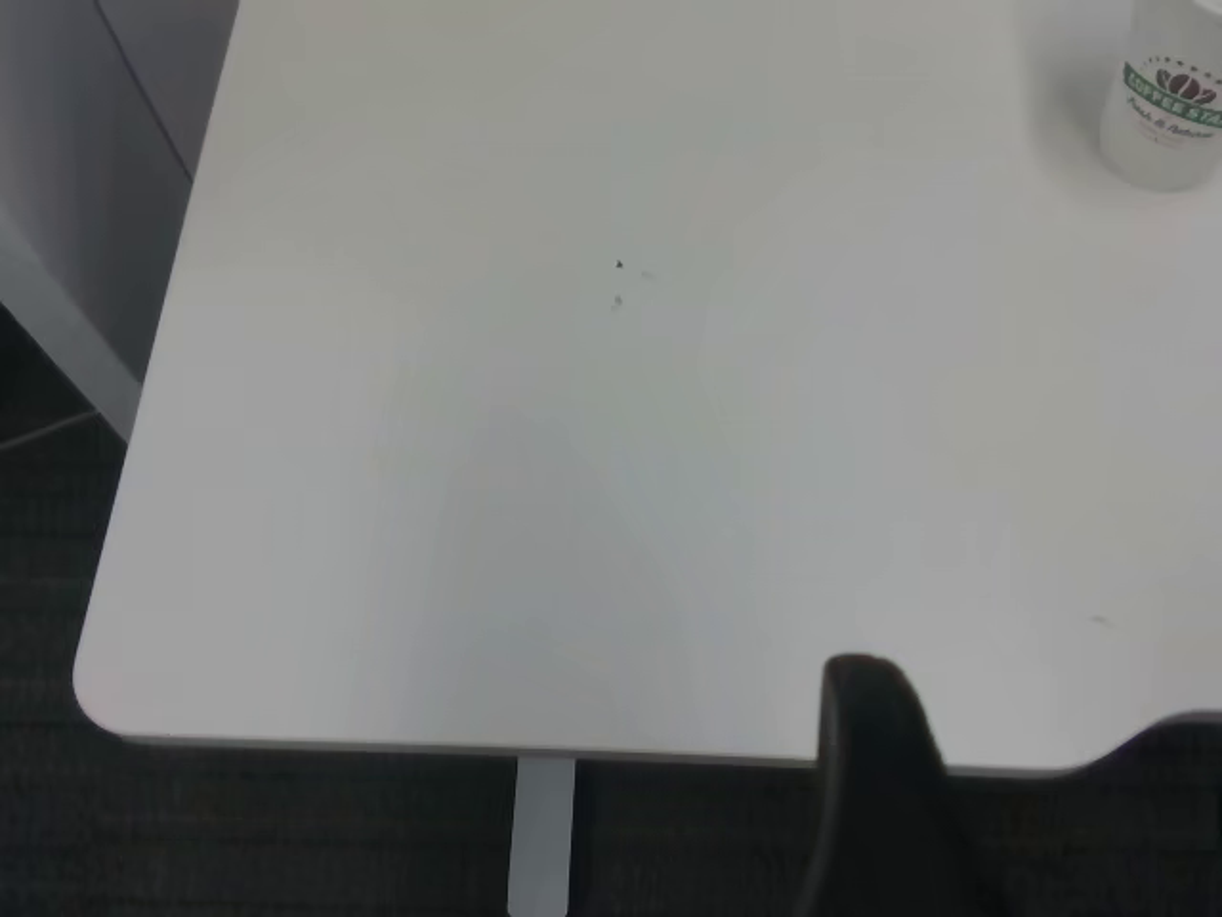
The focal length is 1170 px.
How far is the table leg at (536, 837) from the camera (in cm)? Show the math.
Actual size ~ 6.3 cm
Endpoints: (512, 836), (569, 839)
Apparent size = sqrt((569 - 512)**2 + (839 - 836)**2) = 57 px
Depth = focal length * actual size / apparent size = 1170 * 6.3 / 57 = 129.3 cm
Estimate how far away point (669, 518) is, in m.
0.511
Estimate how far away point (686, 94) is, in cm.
61.2
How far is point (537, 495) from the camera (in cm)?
51.8
